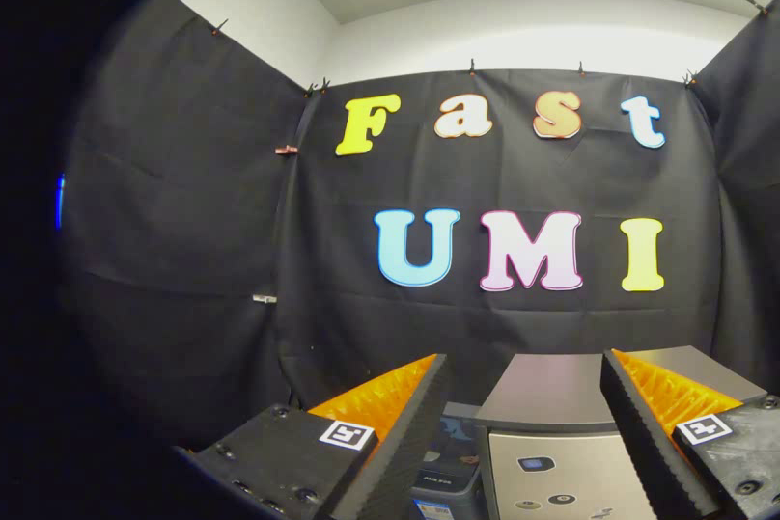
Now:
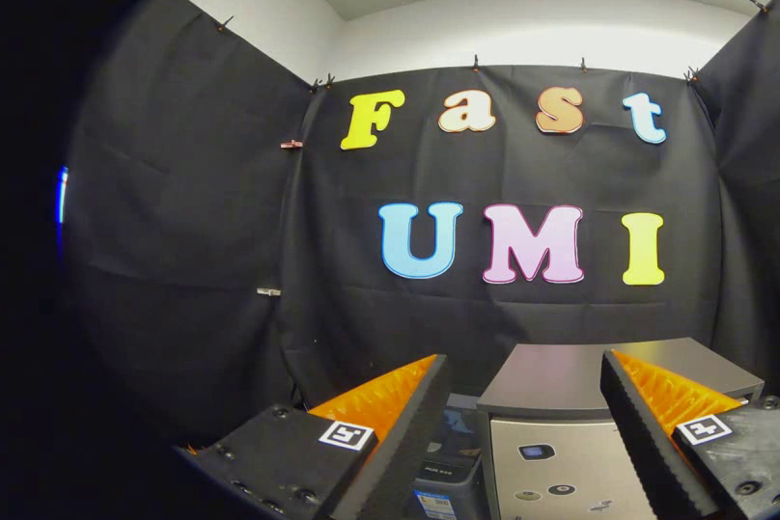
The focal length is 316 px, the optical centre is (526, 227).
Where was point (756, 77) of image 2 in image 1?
[756, 80]
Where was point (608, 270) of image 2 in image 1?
[607, 277]
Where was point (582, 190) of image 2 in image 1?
[580, 196]
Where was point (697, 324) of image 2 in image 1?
[697, 331]
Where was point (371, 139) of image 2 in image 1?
[366, 144]
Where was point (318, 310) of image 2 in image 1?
[314, 317]
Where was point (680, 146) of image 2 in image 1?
[678, 150]
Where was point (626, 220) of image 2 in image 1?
[624, 226]
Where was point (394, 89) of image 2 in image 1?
[389, 93]
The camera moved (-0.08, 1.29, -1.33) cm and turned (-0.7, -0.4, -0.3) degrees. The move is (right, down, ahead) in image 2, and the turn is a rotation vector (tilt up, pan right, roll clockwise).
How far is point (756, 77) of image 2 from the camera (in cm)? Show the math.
Same point in image 1: (756, 80)
Lens distortion: too large to triangulate
Depth ≈ 75.4 cm
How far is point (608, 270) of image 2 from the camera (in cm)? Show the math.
Same point in image 1: (607, 277)
Lens distortion: too large to triangulate
Depth ≈ 108.2 cm
